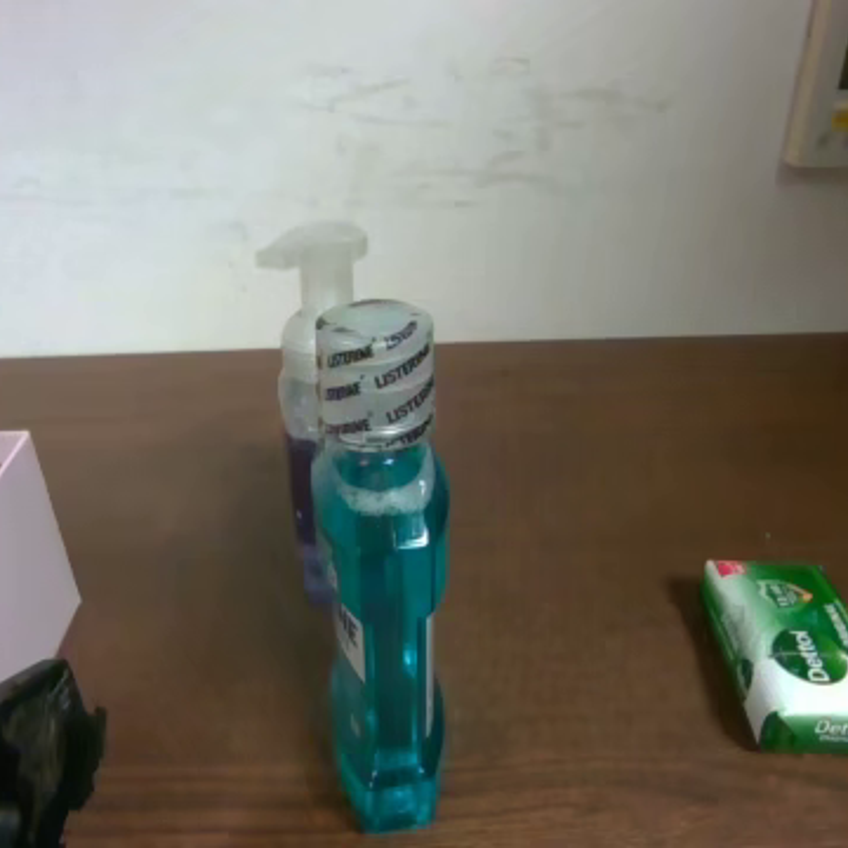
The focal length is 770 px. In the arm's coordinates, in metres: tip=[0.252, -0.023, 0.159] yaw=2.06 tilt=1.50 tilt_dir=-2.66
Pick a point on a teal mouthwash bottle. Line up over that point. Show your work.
Teal mouthwash bottle: pixel (378, 472)
Spot straight below the gripper: below the image
Error right in the image ≈ -0.018 m
Error up in the image ≈ 0.106 m
Image right, in the arm's axes = (cos(yaw), sin(yaw)) = (cos(2.06), sin(2.06)) = (-0.470, 0.883)
Image up, in the arm's axes = (-sin(yaw), cos(yaw)) = (-0.883, -0.470)
Move = error right × image right + error up × image up = -0.018 × (-0.470, 0.883) + 0.106 × (-0.883, -0.470) = (-0.085, -0.066) m
New position = tip + move = (0.252, -0.023) + (-0.085, -0.066) = (0.167, -0.089) m
Distance to move = √((-0.085)² + (-0.066)²) = 0.108 m
Already lined up (within 0.02 m)? 0.108 ≥ 0.02, so no
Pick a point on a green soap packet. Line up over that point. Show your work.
Green soap packet: pixel (797, 648)
Spot straight below the gripper: below the image
Error right in the image ≈ 0.137 m
Error up in the image ≈ 0.150 m
Image right, in the arm's axes = (cos(yaw), sin(yaw)) = (cos(2.06), sin(2.06)) = (-0.470, 0.883)
Image up, in the arm's axes = (-sin(yaw), cos(yaw)) = (-0.883, -0.470)
Move = error right × image right + error up × image up = 0.137 × (-0.470, 0.883) + 0.150 × (-0.883, -0.470) = (-0.197, 0.050) m
New position = tip + move = (0.252, -0.023) + (-0.197, 0.050) = (0.055, 0.027) m
Distance to move = √((-0.197)² + 0.050²) = 0.203 m
Already lined up (within 0.02 m)? 0.203 ≥ 0.02, so no
